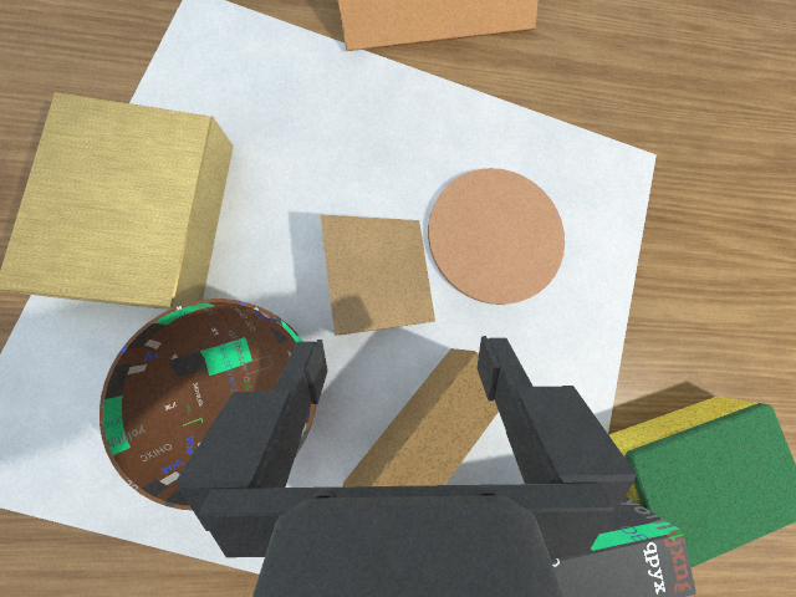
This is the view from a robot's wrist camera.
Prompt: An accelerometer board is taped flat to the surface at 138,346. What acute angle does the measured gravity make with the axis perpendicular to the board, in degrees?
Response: ~85°.

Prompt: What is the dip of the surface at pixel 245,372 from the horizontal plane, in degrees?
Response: ~0°.

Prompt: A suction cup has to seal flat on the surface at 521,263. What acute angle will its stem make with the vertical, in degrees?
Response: ~0°.

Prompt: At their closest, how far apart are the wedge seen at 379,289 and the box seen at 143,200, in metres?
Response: ~0.070m.

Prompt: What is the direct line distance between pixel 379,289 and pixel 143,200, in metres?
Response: ~0.143m.

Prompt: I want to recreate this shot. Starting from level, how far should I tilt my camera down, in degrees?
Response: ~80°.

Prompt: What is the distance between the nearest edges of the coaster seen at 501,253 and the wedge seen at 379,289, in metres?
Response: ~0.004m.

